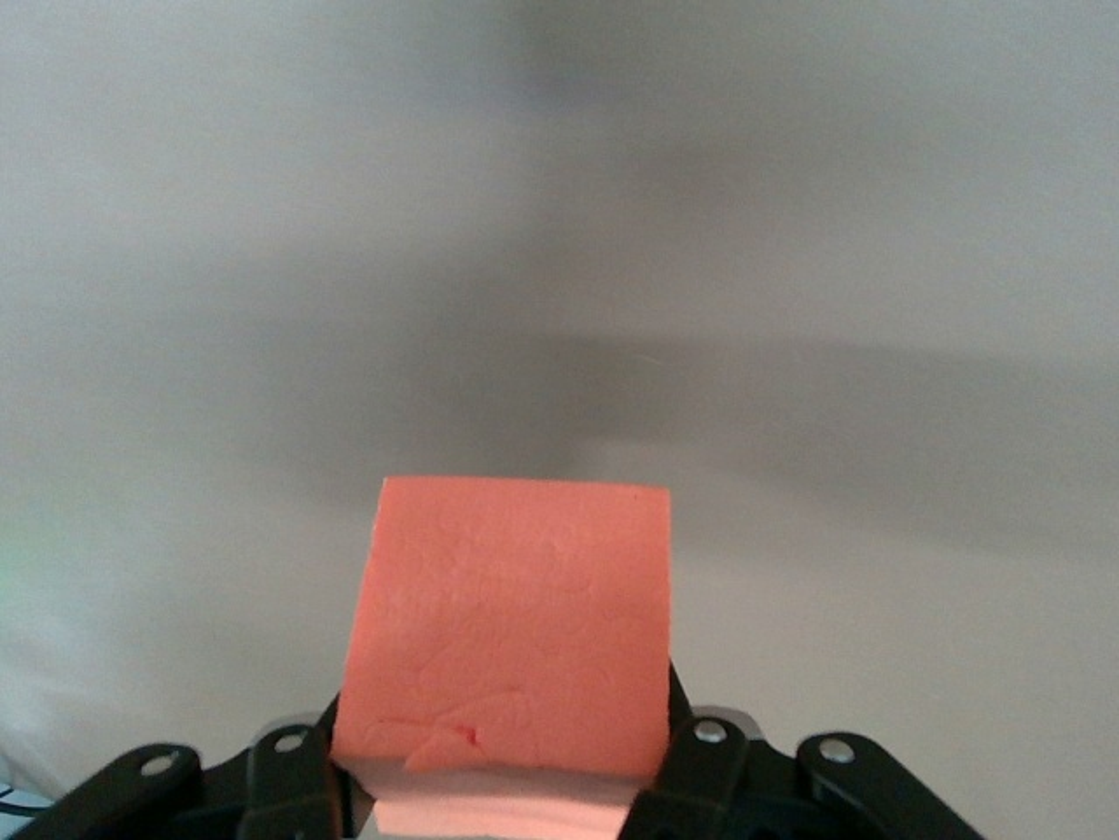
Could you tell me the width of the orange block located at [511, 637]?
6.5 centimeters
